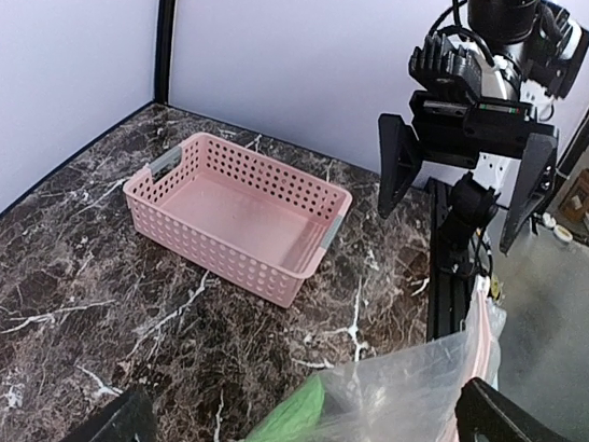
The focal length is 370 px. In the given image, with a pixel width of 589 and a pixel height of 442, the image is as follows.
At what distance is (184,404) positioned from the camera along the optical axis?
0.370 meters

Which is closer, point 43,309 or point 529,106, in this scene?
point 529,106

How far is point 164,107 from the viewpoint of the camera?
84.5 cm

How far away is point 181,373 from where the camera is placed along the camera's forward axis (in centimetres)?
39.8

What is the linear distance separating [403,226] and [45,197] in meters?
0.659

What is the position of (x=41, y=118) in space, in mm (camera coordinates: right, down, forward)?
(-462, -184, 546)

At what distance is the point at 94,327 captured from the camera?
0.410 metres

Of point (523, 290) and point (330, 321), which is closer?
point (330, 321)

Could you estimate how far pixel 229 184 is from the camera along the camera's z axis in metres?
0.661

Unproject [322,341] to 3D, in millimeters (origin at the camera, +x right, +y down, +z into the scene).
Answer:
(37, 159, 471)

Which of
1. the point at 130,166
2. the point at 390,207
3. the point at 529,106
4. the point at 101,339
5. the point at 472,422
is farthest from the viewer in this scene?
the point at 130,166

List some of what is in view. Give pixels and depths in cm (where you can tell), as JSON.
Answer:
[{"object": "bag", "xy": [426, 398]}, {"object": "basket", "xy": [238, 210], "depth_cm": 62.1}]

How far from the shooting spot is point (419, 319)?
52.7 centimetres

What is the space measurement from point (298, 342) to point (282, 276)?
0.304 ft

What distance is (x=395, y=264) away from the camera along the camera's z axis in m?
0.605

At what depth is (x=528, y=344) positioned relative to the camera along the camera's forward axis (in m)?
0.517

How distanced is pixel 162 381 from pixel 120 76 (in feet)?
2.168

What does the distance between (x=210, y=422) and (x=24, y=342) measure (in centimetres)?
25.6
